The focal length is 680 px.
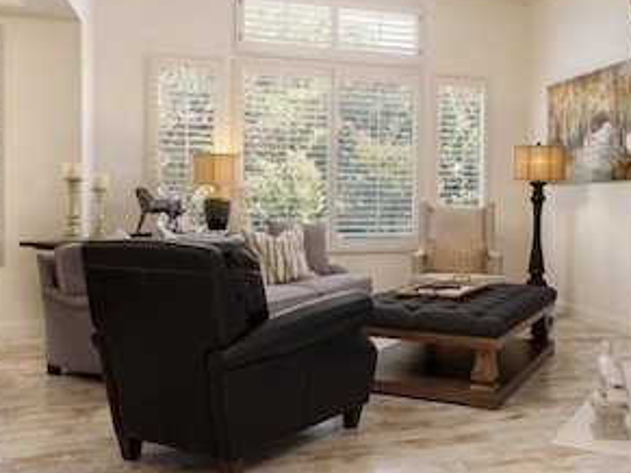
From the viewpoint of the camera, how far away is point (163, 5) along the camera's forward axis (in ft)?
19.5

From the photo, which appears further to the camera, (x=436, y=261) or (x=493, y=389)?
(x=436, y=261)

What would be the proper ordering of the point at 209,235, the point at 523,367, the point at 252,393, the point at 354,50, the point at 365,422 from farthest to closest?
1. the point at 354,50
2. the point at 209,235
3. the point at 523,367
4. the point at 365,422
5. the point at 252,393

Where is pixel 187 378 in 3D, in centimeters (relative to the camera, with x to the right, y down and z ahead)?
(-44, 51, 258)

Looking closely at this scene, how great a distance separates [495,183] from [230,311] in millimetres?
4589

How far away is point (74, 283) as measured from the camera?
420 cm

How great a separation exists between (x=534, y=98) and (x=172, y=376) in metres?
5.01

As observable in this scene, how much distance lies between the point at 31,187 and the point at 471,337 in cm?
373

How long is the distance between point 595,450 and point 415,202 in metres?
3.91

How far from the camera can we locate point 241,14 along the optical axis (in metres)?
6.09

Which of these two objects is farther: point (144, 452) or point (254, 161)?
point (254, 161)

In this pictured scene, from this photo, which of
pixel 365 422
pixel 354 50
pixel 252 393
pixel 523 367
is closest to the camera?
pixel 252 393

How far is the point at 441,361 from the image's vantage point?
4.20 m

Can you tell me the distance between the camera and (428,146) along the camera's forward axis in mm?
6365

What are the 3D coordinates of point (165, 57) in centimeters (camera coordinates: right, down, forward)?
(-119, -149, 597)

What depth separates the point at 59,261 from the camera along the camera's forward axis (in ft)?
13.9

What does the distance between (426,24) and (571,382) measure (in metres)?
3.86

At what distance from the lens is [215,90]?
6.07 m

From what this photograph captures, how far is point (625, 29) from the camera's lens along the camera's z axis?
4921mm

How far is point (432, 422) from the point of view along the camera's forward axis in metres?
3.19

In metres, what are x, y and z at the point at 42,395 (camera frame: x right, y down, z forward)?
(-1.41, 0.84, 3.96)

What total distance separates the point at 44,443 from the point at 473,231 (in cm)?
365

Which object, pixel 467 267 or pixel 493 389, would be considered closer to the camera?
pixel 493 389
